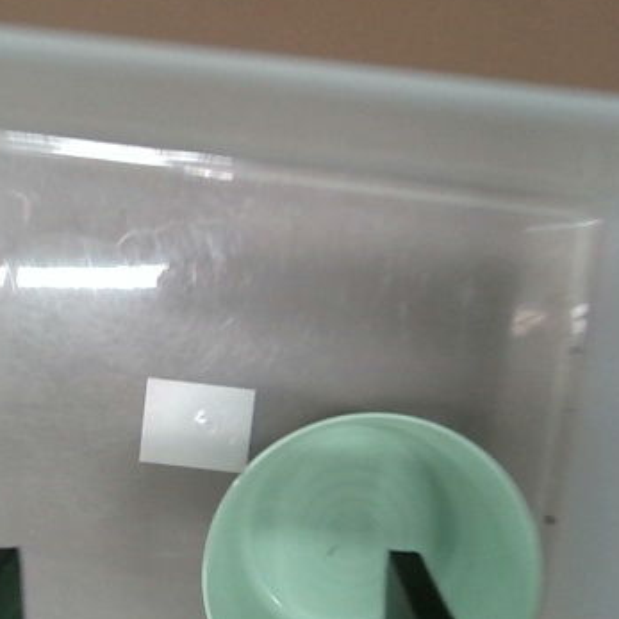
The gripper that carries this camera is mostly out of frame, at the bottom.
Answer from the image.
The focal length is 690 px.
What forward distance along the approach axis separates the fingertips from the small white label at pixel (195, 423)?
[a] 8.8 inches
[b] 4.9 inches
[b] 4.9 inches
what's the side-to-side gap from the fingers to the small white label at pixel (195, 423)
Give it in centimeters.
1.1 centimeters left.
